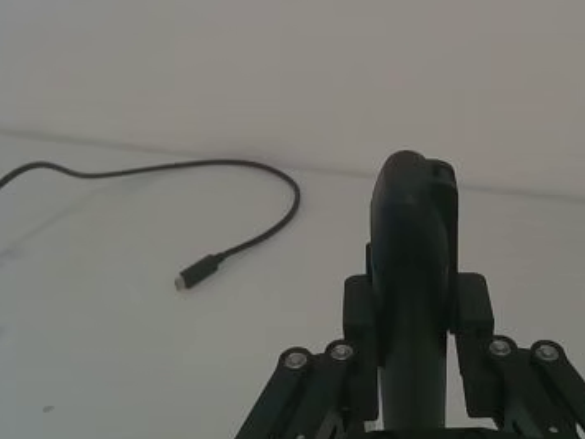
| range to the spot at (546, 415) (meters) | 0.128 |
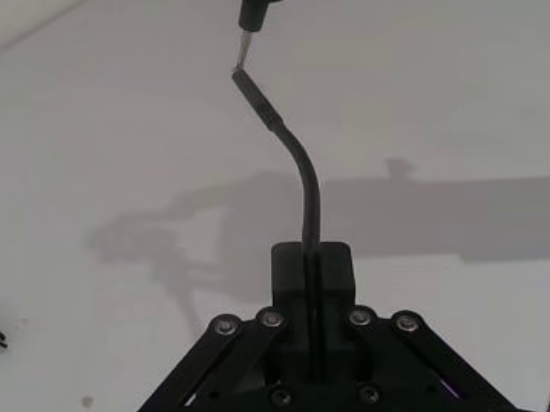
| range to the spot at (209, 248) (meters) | 0.329 |
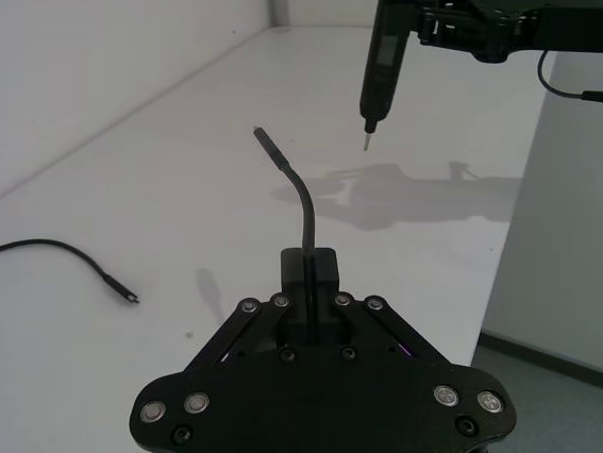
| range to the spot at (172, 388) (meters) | 0.101 |
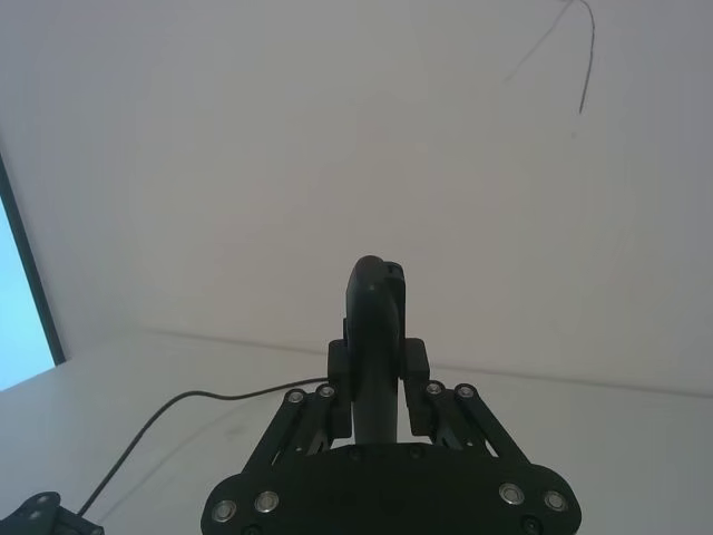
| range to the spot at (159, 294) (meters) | 0.762 |
